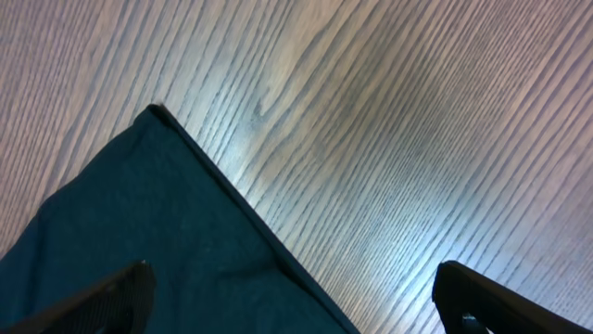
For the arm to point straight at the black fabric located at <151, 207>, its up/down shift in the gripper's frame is 5.4 cm down.
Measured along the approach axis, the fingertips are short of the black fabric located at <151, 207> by 12.5 cm.
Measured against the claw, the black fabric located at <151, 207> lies left.
